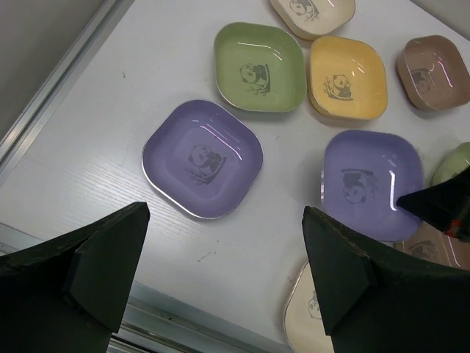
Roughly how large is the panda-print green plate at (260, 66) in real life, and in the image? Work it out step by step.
True size ≈ 13.8 cm
Opposite edges: (216, 67), (304, 67)
Size in pixels = 304 − 216 = 88 px
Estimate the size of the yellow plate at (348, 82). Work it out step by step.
True size ≈ 13.2 cm
Opposite edges: (348, 117), (349, 39)
Size in pixels = √((349 − 348)² + (117 − 39)²) = 78 px
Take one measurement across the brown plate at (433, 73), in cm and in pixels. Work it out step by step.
True size ≈ 14.2 cm
Opposite edges: (419, 38), (448, 108)
Size in pixels = √((448 − 419)² + (108 − 38)²) = 76 px
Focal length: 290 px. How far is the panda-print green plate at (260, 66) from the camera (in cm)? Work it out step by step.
Distance from the camera = focal length × true size ÷ size in pixels = 290 × 13.8 ÷ 88 = 45.5 cm
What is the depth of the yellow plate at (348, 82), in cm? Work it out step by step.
Distance from the camera = focal length × true size ÷ size in pixels = 290 × 13.2 ÷ 78 = 49.1 cm
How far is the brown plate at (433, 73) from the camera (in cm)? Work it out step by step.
Distance from the camera = focal length × true size ÷ size in pixels = 290 × 14.2 ÷ 76 = 54.2 cm
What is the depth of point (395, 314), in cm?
6.3
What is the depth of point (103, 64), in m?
0.400
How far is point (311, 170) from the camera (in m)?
0.451
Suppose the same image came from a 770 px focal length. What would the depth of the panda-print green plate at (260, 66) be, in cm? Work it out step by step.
Distance from the camera = focal length × true size ÷ size in pixels = 770 × 13.8 ÷ 88 = 120.8 cm
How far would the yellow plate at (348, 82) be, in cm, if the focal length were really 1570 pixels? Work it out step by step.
Distance from the camera = focal length × true size ÷ size in pixels = 1570 × 13.2 ÷ 78 = 265.7 cm
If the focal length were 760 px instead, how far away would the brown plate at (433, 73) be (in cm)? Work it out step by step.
Distance from the camera = focal length × true size ÷ size in pixels = 760 × 14.2 ÷ 76 = 142.0 cm
